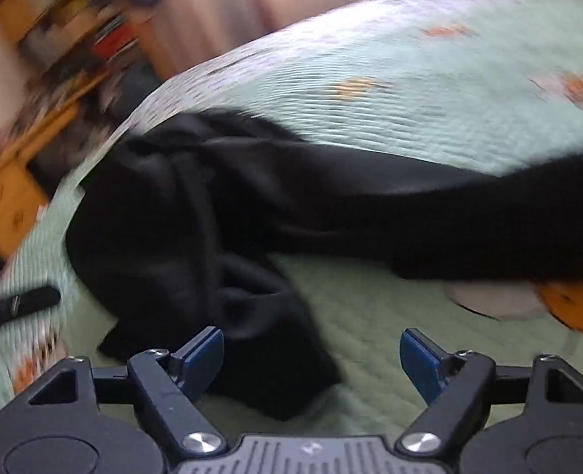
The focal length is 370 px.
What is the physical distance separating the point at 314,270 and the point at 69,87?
2439mm

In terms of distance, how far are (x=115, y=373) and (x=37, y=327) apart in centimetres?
49.7

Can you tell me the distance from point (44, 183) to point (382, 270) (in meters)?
1.915

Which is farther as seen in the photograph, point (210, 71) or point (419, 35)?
point (210, 71)

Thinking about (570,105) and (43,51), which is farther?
(43,51)

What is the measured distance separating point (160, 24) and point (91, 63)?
0.535 meters

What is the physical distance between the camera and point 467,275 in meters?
0.232

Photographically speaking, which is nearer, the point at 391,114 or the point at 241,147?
the point at 241,147

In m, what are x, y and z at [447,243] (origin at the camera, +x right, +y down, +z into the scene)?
(0.104, 0.004, 0.235)

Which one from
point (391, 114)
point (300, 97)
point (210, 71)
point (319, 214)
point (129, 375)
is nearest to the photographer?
point (129, 375)

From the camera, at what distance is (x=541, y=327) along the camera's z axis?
0.183 m

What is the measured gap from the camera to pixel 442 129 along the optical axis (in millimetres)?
380

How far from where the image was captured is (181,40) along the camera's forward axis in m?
2.182

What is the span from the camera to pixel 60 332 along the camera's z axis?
40.5 centimetres

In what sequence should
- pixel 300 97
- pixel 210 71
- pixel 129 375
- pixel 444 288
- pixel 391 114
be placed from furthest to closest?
pixel 210 71
pixel 300 97
pixel 391 114
pixel 444 288
pixel 129 375

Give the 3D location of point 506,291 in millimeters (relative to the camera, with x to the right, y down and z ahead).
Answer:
(139, 35, 211)

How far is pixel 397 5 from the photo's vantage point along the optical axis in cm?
106.5

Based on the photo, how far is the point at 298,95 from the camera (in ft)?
2.146

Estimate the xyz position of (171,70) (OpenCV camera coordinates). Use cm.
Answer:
(-80.7, -110.0, 221.1)

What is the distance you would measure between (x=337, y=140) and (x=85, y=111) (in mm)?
2337

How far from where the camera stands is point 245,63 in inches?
46.33

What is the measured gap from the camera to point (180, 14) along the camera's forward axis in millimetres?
2073

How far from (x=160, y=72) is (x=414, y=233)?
239.0 cm
